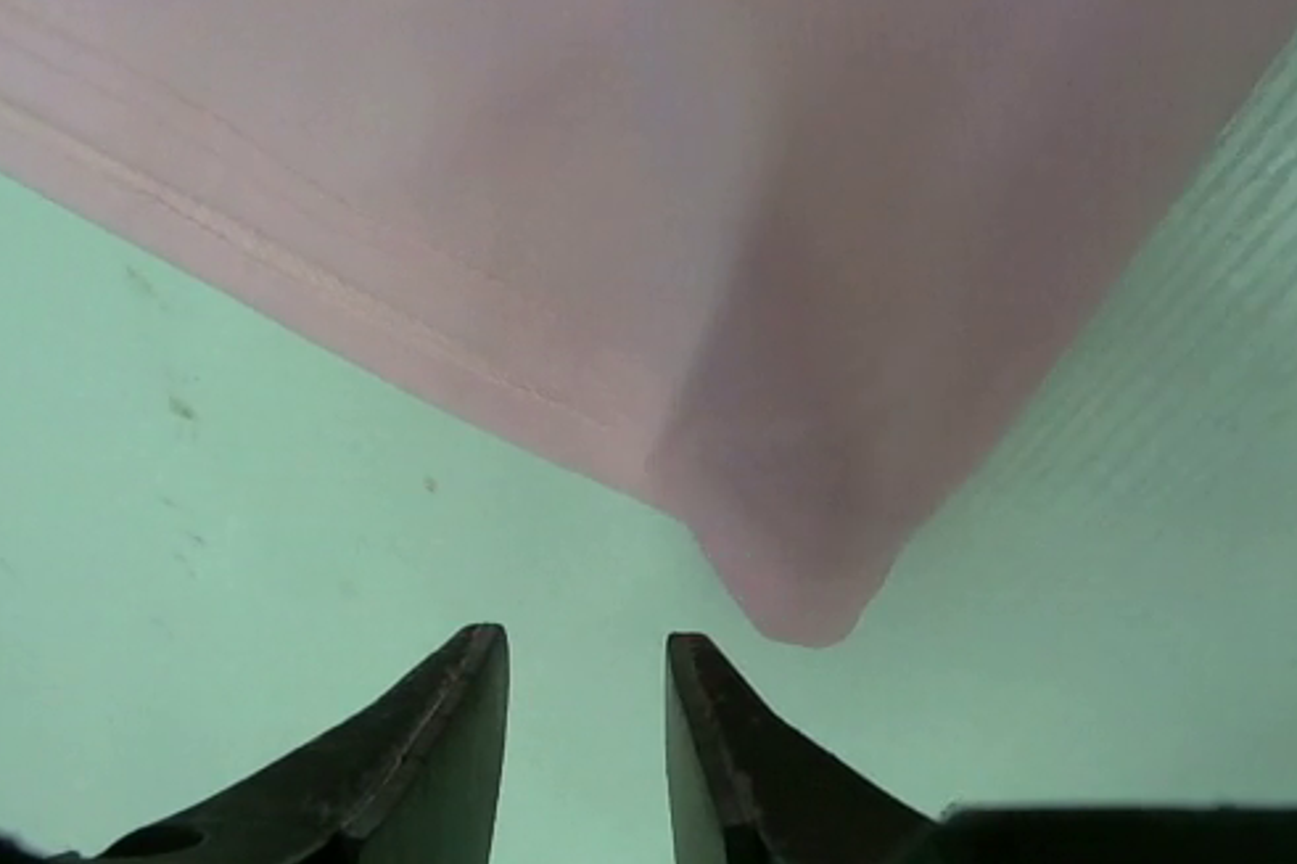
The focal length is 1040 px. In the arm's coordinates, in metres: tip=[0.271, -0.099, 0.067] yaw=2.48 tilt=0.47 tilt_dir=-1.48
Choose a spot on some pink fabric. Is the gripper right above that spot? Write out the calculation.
Pink fabric: at (730, 191)
Going straight down, the gripper lands at: (692, 477)
Gap right in the image ≈ 0.005 m
Gap up in the image ≈ 0.054 m
Image right, in the arm's axes = (cos(yaw), sin(yaw)) = (cos(2.48), sin(2.48)) = (-0.789, 0.614)
Image up, in the arm's axes = (-sin(yaw), cos(yaw)) = (-0.614, -0.789)
Move = gap right × image right + gap up × image up = 0.005 × (-0.789, 0.614) + 0.054 × (-0.614, -0.789) = (-0.037, -0.040) m
Target = tip + move = (0.271, -0.099) + (-0.037, -0.040) = (0.234, -0.139) m
Distance to move = √((-0.037)² + (-0.040)²) = 0.054 m
Lined up (within 0.02 m)? 0.054 ≥ 0.02, so no
